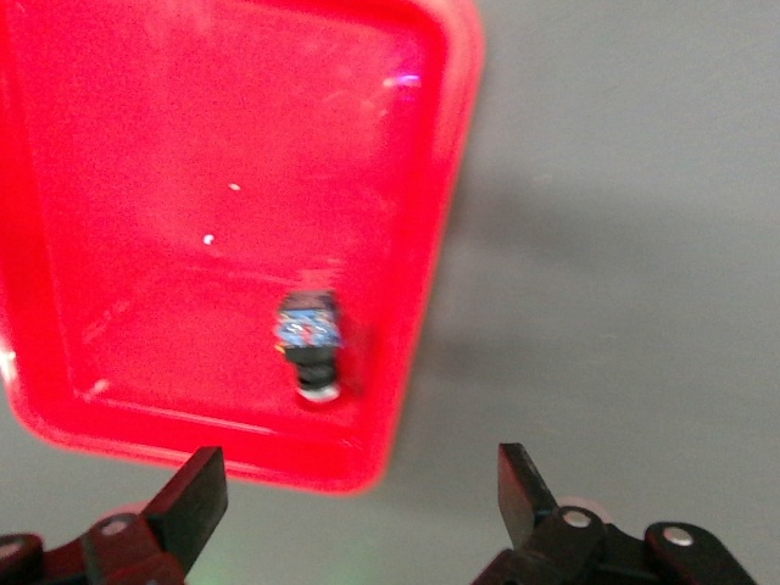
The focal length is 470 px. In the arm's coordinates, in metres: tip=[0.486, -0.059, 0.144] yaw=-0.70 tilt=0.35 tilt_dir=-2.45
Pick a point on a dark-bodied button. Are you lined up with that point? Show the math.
Dark-bodied button: pixel (310, 340)
Where the gripper would land: (390, 300)
Gap right in the image ≈ -0.048 m
Gap up in the image ≈ -0.017 m
Image right, in the arm's axes = (cos(yaw), sin(yaw)) = (cos(-0.70), sin(-0.70)) = (0.765, -0.644)
Image up, in the arm's axes = (-sin(yaw), cos(yaw)) = (0.644, 0.765)
Move = gap right × image right + gap up × image up = -0.048 × (0.765, -0.644) + (-0.017) × (0.644, 0.765) = (-0.048, 0.018) m
Target = tip + move = (0.486, -0.059) + (-0.048, 0.018) = (0.438, -0.041) m
Length of the move = √((-0.048)² + 0.018²) = 0.051 m
Lined up (within 0.02 m)? 0.051 ≥ 0.02, so no
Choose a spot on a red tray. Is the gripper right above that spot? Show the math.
Red tray: pixel (182, 148)
Where the gripper would land: (390, 300)
Gap right in the image ≈ -0.117 m
Gap up in the image ≈ 0.094 m
Image right, in the arm's axes = (cos(yaw), sin(yaw)) = (cos(-0.70), sin(-0.70)) = (0.765, -0.644)
Image up, in the arm's axes = (-sin(yaw), cos(yaw)) = (0.644, 0.765)
Move = gap right × image right + gap up × image up = -0.117 × (0.765, -0.644) + 0.094 × (0.644, 0.765) = (-0.029, 0.147) m
Target = tip + move = (0.486, -0.059) + (-0.029, 0.147) = (0.457, 0.088) m
Length of the move = √((-0.029)² + 0.147²) = 0.150 m
Lined up (within 0.02 m)? 0.150 ≥ 0.02, so no
